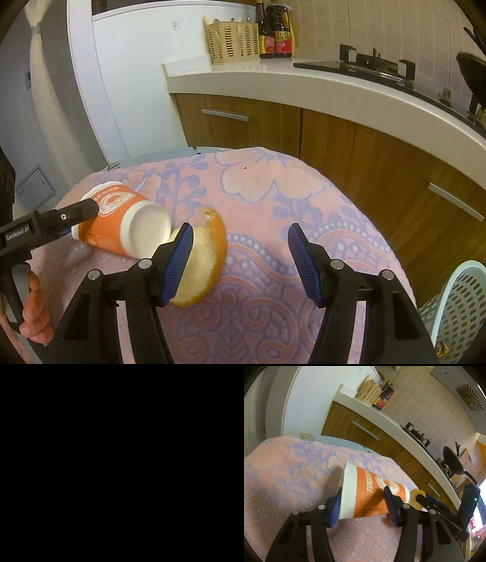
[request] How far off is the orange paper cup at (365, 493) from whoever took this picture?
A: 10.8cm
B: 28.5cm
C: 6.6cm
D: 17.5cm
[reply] A
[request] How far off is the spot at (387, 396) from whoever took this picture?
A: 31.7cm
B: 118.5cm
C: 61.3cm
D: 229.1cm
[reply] C
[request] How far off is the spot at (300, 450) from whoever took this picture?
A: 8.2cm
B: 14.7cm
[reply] B
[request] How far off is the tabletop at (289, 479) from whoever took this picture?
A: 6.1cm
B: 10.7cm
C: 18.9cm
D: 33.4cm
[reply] B
